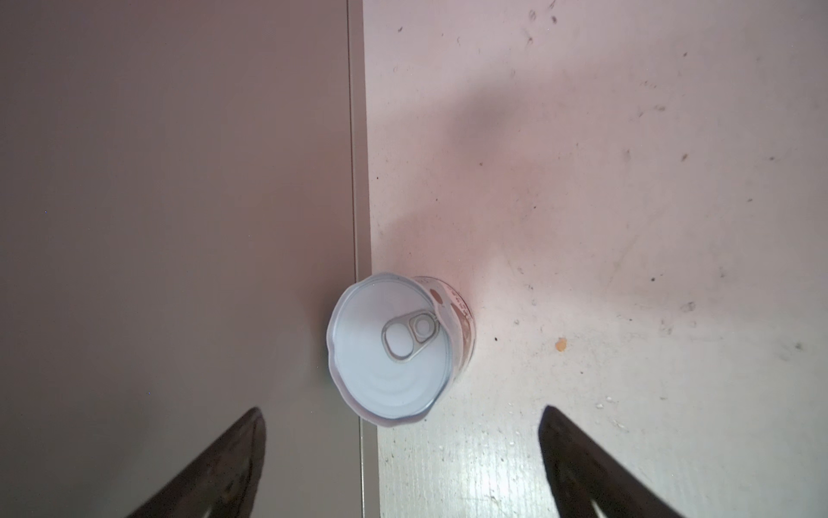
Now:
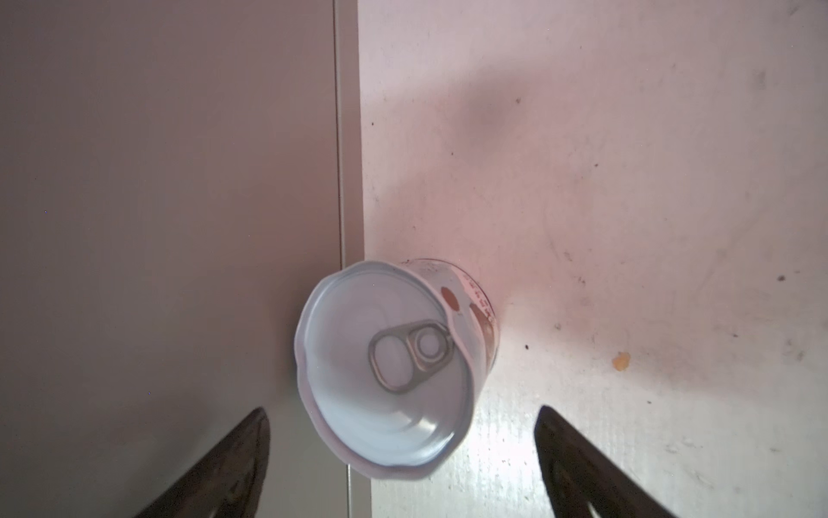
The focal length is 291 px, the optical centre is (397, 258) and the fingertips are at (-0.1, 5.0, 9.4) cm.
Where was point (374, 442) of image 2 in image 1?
[384, 401]
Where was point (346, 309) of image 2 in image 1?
[366, 307]
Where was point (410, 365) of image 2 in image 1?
[410, 341]
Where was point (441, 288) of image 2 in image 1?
[430, 289]
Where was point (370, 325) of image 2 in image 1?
[382, 316]
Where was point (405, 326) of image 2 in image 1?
[406, 315]
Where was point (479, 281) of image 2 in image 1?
[459, 291]
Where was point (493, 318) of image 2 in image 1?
[470, 317]
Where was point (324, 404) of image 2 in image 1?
[347, 377]
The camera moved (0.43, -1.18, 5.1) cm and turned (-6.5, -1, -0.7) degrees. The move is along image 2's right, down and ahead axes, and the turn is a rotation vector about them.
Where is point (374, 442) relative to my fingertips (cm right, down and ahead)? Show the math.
Match in image 1: (384, 401)
Lens distortion: small
With the camera's turn undone = (384, 401) rotated by (6.5, 1, 0.7) degrees = (388, 362)
Shift in y = 362 - 442 = -80 px
Pixels from centre = 362 - 258 = 104 px
Depth = (focal length * move down - pixels from centre * move ahead) / shift = (291 * (-1.18) - 104 * 5.1) / (-80) = (-343.38 - 530.4) / (-80) = -873.78 / (-80) = 10.9 cm
Right of the camera ≈ -0.9 cm
Down from the camera ≈ 6.5 cm
From the fingertips = (right, down, depth) - fingertips = (-0.9, 6.5, 10.9) - (-0.1, 5.0, 9.4) = (-0.8, 1.5, 1.5) cm
Between the fingers? no
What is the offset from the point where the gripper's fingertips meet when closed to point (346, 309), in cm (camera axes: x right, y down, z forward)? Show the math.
Match in image 1: (366, 307)
Lens distortion: small
With the camera's turn undone = (366, 307) rotated by (6.5, 1, 0.7) degrees = (371, 273)
Shift in y = 273 - 309 = -36 px
Pixels from centre = 273 - 258 = 15 px
Depth = (focal length * move down - pixels from centre * move ahead) / shift = (291 * (-1.18) - 15 * 5.1) / (-36) = (-343.38 - 76.5) / (-36) = -419.88 / (-36) = 11.7 cm
Right of the camera ≈ -2.0 cm
Down from the camera ≈ 1.9 cm
From the fingertips = (right, down, depth) - fingertips = (-2.0, 1.9, 11.7) - (-0.1, 5.0, 9.4) = (-1.9, -3.1, 2.3) cm
Between the fingers? no
